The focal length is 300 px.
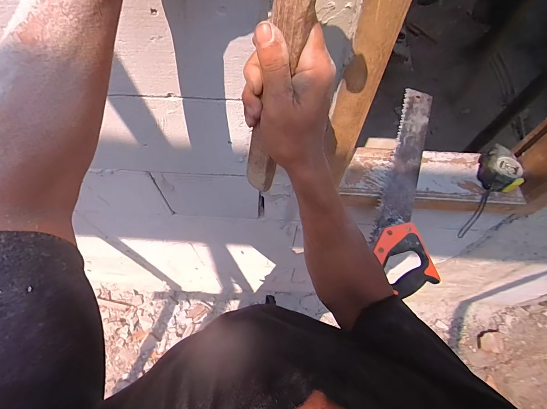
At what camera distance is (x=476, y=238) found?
31.06 inches

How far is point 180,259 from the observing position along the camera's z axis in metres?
1.124

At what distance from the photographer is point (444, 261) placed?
0.957 meters

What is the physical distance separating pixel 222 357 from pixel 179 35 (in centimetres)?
35.8

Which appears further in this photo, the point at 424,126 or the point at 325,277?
the point at 424,126

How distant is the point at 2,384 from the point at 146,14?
0.362m

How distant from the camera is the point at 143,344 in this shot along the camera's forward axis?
1369 mm

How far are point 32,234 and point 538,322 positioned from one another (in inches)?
72.60

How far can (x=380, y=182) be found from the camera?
2.053ft

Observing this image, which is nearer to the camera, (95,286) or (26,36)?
(26,36)

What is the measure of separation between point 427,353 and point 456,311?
1268mm

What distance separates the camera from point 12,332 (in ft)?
0.582

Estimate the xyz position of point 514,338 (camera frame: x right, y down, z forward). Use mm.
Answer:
(1049, 585, 1314)

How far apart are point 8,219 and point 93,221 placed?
0.755 meters

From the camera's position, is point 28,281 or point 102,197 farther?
point 102,197

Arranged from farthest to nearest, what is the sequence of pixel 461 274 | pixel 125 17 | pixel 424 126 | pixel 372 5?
pixel 461 274
pixel 424 126
pixel 125 17
pixel 372 5

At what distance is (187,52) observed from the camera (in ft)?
1.251

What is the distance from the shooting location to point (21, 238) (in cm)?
20.7

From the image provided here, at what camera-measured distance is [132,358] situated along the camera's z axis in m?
1.335

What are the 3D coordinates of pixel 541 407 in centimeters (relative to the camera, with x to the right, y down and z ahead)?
(107.5, 81.9, 121.4)

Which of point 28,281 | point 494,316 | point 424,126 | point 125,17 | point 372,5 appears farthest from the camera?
point 494,316

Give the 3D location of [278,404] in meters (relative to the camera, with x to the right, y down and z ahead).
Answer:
(0.003, 0.134, 0.203)

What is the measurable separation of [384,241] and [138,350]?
50.29 inches
